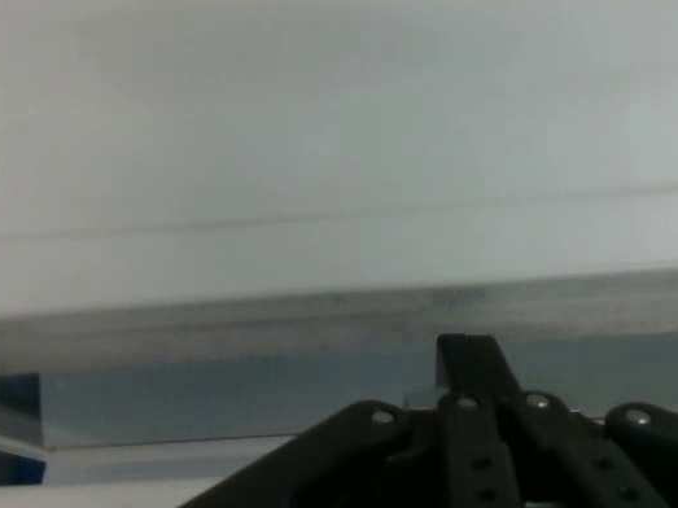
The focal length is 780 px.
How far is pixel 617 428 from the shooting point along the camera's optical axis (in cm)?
13.2

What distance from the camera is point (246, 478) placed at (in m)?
0.115

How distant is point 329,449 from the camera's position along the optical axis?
0.123 metres

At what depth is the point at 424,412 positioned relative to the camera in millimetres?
138

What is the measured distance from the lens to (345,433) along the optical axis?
0.421 ft

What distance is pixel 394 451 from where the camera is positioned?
129 mm

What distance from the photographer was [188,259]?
0.620ft

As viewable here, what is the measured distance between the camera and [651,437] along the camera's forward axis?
0.131 m

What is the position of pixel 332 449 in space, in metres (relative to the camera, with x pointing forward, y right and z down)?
(0.123, -0.001, 0.031)

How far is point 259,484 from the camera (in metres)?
0.114
